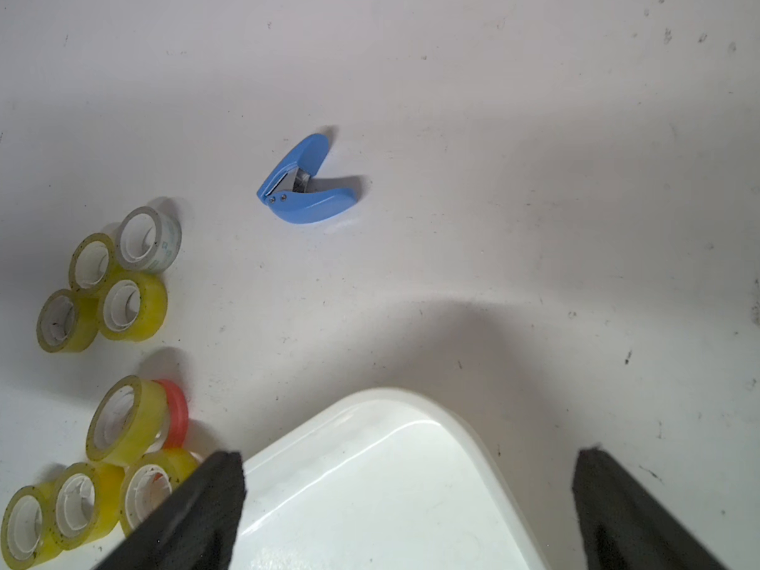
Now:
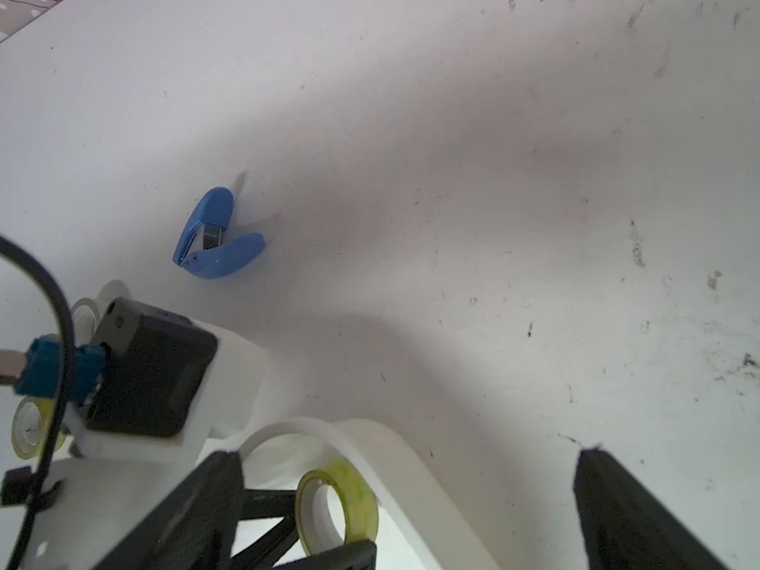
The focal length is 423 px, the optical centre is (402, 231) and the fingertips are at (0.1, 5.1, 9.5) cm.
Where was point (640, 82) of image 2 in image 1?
out of view
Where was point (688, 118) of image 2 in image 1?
out of view
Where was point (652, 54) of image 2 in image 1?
out of view
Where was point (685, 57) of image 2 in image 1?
out of view
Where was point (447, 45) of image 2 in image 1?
[589, 58]
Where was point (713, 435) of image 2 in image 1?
out of view
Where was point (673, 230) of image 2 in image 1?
out of view
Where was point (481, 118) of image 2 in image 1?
[613, 139]
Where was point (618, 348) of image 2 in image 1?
[718, 398]
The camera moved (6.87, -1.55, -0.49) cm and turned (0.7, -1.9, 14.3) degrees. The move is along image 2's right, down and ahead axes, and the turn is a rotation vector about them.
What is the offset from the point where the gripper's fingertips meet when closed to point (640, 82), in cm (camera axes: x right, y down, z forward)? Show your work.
Same point in image 1: out of view, so can't triangulate
Depth by eye ≈ 21.5 cm
Right of the camera ≈ 12.1 cm
Down from the camera ≈ -7.1 cm
From the fingertips = (right, down, depth) - fingertips = (12.1, -7.1, 21.5) - (0.1, 5.1, 9.5) = (12.0, -12.2, 12.0) cm
Would the fingertips close on that exact spot? no
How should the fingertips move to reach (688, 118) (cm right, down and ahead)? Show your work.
Same point in image 1: out of view, so can't triangulate
Depth by eye ≈ 20.4 cm
Right of the camera ≈ 13.8 cm
Down from the camera ≈ -5.1 cm
From the fingertips = (right, down, depth) - fingertips = (13.8, -5.1, 20.4) - (0.1, 5.1, 9.5) = (13.7, -10.2, 10.9) cm
Would the fingertips close on that exact spot? no
